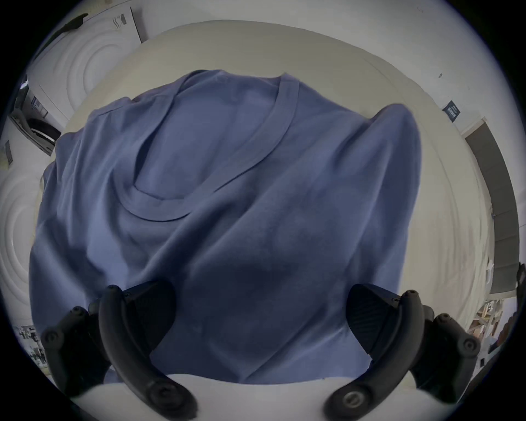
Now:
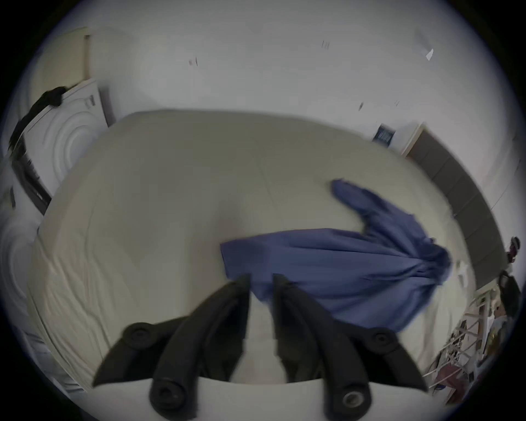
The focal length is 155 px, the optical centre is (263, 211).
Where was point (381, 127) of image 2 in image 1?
[451, 102]
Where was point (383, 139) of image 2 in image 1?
[450, 113]
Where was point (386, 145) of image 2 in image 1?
[451, 120]
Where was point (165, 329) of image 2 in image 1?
on the gripper
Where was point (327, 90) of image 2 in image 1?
out of view
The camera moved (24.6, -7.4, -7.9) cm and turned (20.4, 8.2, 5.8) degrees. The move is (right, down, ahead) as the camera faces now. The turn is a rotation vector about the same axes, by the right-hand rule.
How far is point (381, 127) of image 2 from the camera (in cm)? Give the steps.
In image 1: (451, 102)
Lens distortion: too large to triangulate
Depth by eye ≈ 74.8 cm
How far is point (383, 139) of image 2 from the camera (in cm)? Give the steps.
In image 1: (450, 113)
Lens distortion: too large to triangulate
Depth by eye ≈ 81.8 cm
